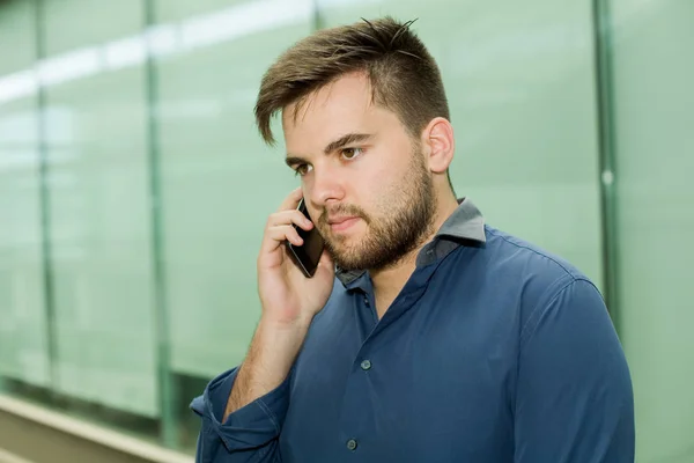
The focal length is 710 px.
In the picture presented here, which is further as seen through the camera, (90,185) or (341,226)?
(90,185)

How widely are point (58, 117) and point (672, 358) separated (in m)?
4.29

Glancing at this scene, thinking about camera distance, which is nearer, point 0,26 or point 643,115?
point 643,115

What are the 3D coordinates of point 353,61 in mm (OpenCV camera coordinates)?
(12, -324, 1357)

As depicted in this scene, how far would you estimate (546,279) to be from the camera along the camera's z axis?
1146mm

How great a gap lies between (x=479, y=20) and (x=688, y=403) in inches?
57.9

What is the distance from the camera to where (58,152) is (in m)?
5.02

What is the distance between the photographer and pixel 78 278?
4.86 metres

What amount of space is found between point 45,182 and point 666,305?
4414mm

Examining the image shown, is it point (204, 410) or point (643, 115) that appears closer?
point (204, 410)

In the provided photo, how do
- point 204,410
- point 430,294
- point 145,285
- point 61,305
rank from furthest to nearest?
1. point 61,305
2. point 145,285
3. point 204,410
4. point 430,294

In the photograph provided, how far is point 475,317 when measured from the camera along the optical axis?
1206 millimetres

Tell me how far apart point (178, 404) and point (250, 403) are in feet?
9.12

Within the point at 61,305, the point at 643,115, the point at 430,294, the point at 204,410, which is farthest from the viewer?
the point at 61,305

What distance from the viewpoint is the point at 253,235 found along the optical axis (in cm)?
356

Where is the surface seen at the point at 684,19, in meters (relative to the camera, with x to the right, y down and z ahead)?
(1.01, -0.63, 2.12)

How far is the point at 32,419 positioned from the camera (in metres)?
5.04

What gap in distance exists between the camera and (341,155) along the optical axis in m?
1.34

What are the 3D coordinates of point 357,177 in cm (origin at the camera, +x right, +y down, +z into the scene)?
(2, -10, 133)

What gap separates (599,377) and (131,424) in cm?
384

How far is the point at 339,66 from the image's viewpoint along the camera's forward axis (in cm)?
135

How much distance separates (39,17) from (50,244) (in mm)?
1633

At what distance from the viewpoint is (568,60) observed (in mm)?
2357
